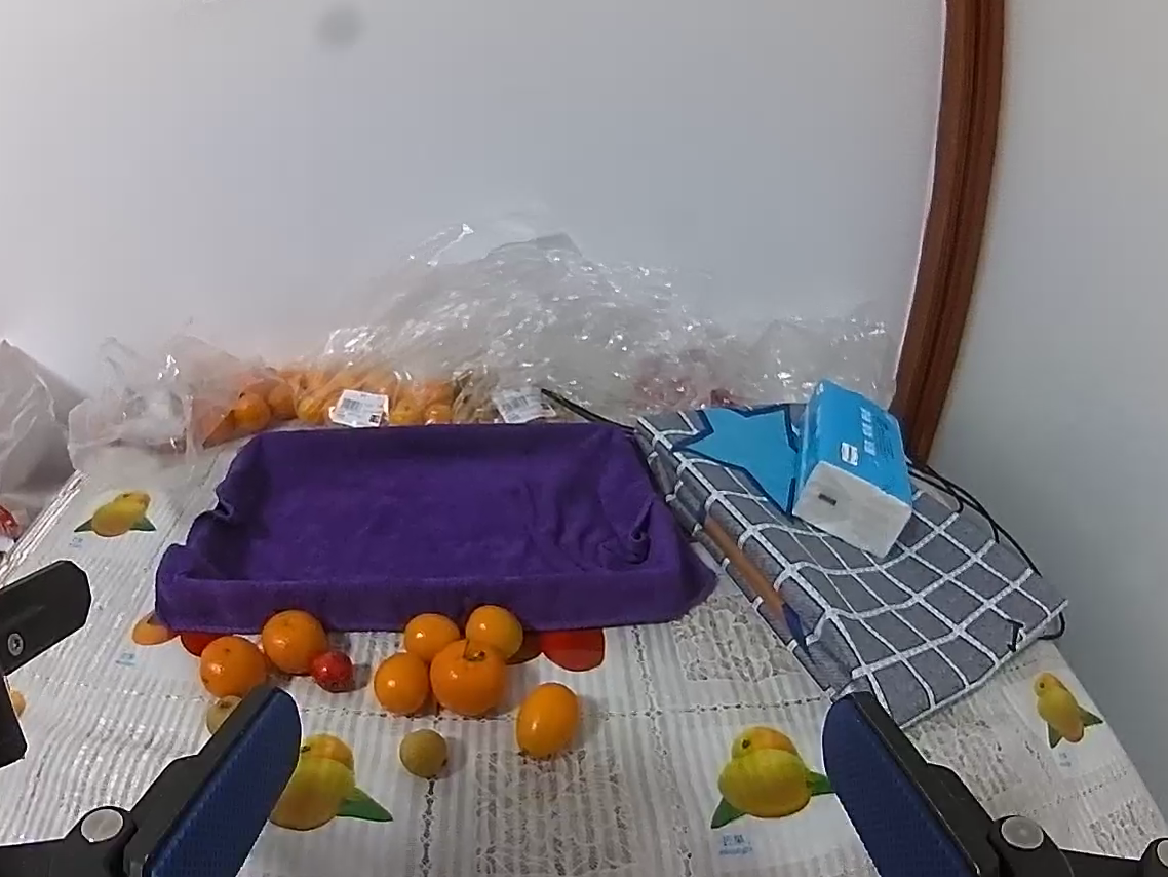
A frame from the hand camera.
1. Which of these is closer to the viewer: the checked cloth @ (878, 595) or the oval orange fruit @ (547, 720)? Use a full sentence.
In the comparison between the checked cloth @ (878, 595) and the oval orange fruit @ (547, 720), the closer to the camera is the oval orange fruit.
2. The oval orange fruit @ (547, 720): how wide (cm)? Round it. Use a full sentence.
The real width of the oval orange fruit @ (547, 720) is roughly 3 cm.
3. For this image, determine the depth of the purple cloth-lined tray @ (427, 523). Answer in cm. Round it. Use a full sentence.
The purple cloth-lined tray @ (427, 523) appears at a camera distance of 48 cm.
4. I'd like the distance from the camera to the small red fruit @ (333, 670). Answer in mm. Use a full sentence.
The camera is separated from the small red fruit @ (333, 670) by 339 mm.
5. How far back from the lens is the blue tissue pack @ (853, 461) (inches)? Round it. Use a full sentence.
From the viewpoint of this photo, the blue tissue pack @ (853, 461) is 17 in away.
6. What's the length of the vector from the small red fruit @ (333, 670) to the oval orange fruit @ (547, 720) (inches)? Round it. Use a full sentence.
The Euclidean distance from the small red fruit @ (333, 670) to the oval orange fruit @ (547, 720) measures 5 in.
